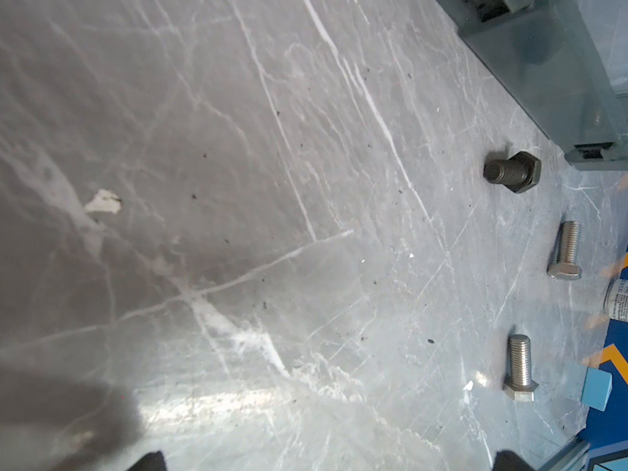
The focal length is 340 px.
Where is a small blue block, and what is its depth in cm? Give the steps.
Position in the image: (596, 392)
Opposite edges: (593, 407), (600, 370)
Size in pixels = √((600 - 593)² + (407 - 370)²) = 38 px
Physical size ≈ 5.3 cm
Depth = focal length · physical size / size in pixels = 340 · 5.3 / 38 = 47.4 cm
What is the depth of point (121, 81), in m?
0.087
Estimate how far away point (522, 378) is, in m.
0.283
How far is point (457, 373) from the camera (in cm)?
23.7
